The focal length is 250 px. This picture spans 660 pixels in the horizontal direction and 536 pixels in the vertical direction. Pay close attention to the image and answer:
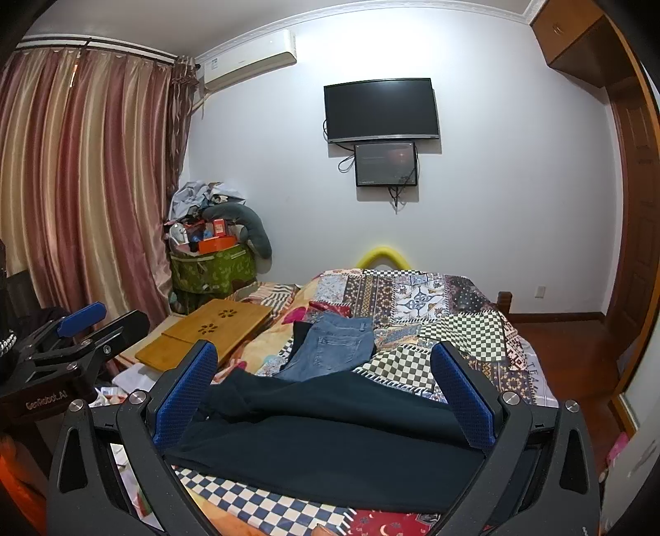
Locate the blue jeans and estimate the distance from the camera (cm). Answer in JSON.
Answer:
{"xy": [334, 351], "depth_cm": 66.7}

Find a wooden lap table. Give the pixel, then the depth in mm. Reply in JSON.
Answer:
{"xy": [206, 330], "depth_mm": 876}

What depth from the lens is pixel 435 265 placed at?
1.651 meters

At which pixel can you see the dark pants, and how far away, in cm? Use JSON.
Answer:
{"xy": [330, 437], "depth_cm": 31.6}

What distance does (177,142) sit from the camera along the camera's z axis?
178.2 cm

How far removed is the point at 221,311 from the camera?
1.034 m

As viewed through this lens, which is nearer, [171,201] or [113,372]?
[113,372]

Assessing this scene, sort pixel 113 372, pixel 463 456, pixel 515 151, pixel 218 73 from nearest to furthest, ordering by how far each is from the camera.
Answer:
1. pixel 463 456
2. pixel 113 372
3. pixel 515 151
4. pixel 218 73

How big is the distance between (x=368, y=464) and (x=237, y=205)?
1.842m

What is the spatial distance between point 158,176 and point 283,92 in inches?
47.91

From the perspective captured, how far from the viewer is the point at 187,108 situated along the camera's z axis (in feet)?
5.718

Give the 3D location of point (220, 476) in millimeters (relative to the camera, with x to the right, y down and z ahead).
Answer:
(-142, 283, 250)

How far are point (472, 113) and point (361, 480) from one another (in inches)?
74.75

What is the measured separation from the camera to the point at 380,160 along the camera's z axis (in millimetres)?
1482

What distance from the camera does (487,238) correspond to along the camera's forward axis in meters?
1.463

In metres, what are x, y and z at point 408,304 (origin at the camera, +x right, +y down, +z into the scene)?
(0.313, 0.111, 0.885)

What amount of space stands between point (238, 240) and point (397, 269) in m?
1.171

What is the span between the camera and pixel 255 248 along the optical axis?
1920 mm

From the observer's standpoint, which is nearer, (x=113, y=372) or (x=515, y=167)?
(x=113, y=372)

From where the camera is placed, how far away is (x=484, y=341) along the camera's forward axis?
1.950 feet
